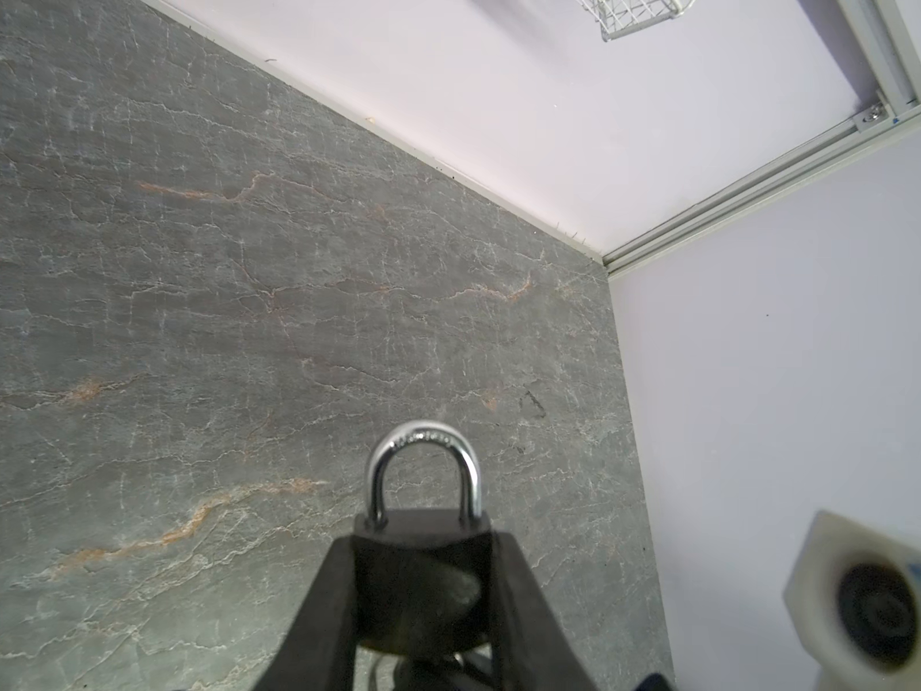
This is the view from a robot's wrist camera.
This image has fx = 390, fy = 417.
Determine the physical width of the small dark padlock @ <421, 550>. Report lengths in mm. Leave out the unit. -> 30
If I'm looking through this camera, how far away is the small dark padlock @ <421, 550>, in mm? Leave out the unit. -> 84
